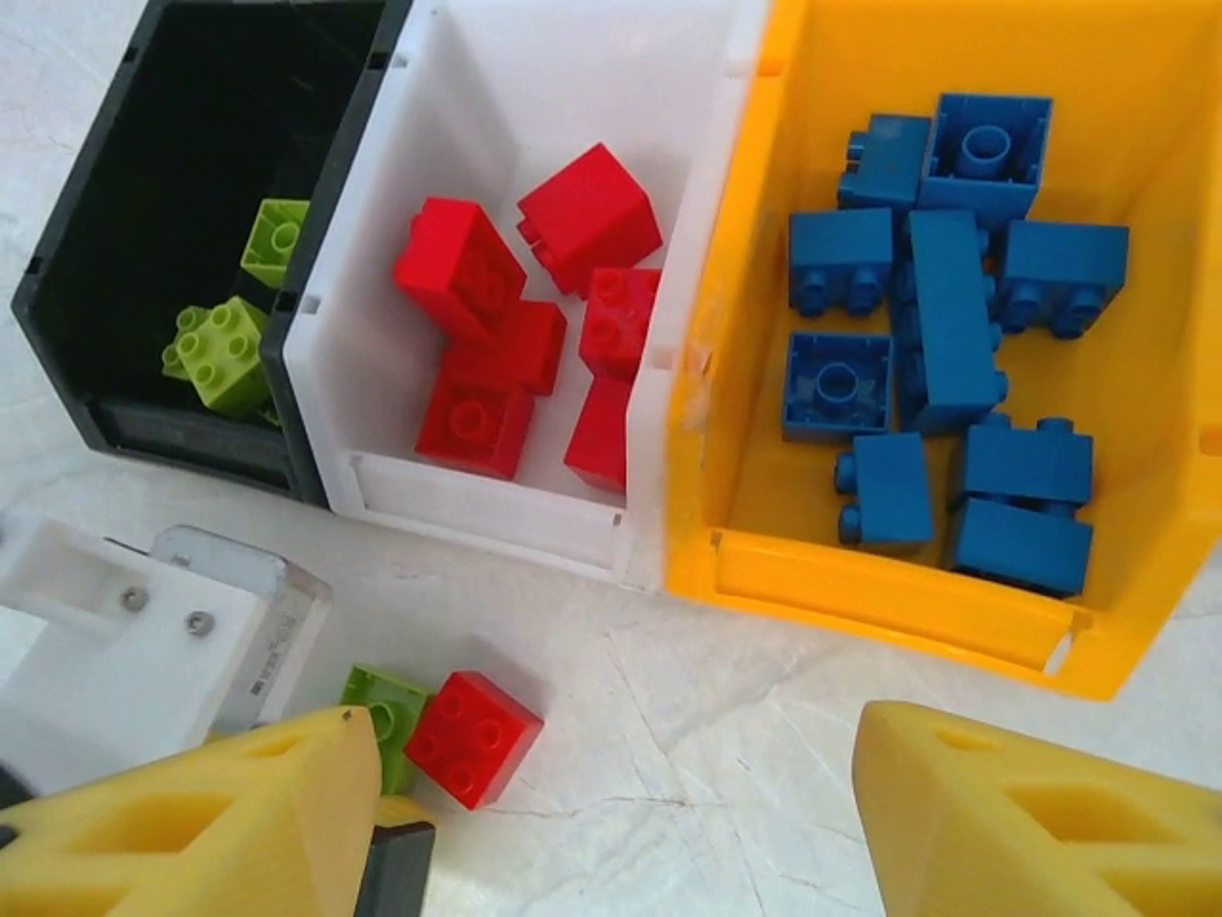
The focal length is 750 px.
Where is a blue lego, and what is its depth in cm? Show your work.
Pixel: (1062, 268)
Edge pixels: (1057, 335), (1065, 224)
Size in the image = sqrt((1065 - 1057)**2 + (335 - 224)**2) = 111 px
Actual size ~ 3.4 cm
Distance from the camera = focal length * actual size / size in the image = 750 * 3.4 / 111 = 23.0 cm
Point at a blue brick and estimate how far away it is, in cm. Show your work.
Pixel: (842, 249)
Edge pixels: (789, 262), (892, 262)
Size in the image = 892 - 789 = 103 px
Actual size ~ 3.1 cm
Distance from the camera = focal length * actual size / size in the image = 750 * 3.1 / 103 = 22.6 cm
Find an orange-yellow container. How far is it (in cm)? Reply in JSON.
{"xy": [1131, 67], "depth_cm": 20.5}
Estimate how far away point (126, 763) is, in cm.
15.2
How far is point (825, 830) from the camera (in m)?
0.224
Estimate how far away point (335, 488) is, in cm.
25.3
